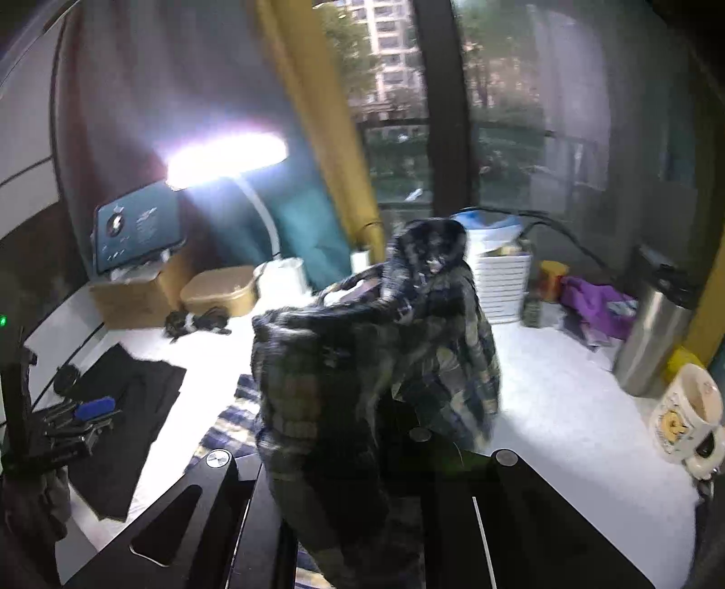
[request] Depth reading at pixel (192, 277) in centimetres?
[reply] I'd estimate 52 cm.
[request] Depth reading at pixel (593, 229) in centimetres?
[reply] I'd estimate 38 cm.
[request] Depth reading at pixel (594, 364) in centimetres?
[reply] I'd estimate 28 cm.
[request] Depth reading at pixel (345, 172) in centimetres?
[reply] I'd estimate 38 cm.
